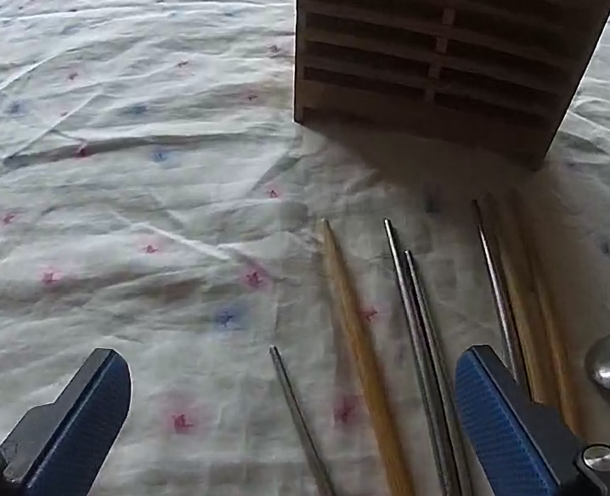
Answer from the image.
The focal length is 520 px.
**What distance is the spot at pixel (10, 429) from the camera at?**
The camera is 6.4 in from the spot at pixel (10, 429).

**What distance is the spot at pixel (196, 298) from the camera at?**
The camera is 8.0 in from the spot at pixel (196, 298).

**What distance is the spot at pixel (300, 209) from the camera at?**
The camera is 9.3 in from the spot at pixel (300, 209).

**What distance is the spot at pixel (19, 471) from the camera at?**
The camera is 2.7 in from the spot at pixel (19, 471).

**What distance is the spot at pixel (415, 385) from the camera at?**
The camera is 7.4 in from the spot at pixel (415, 385).

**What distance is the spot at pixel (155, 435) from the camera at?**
The camera is 6.6 in from the spot at pixel (155, 435).

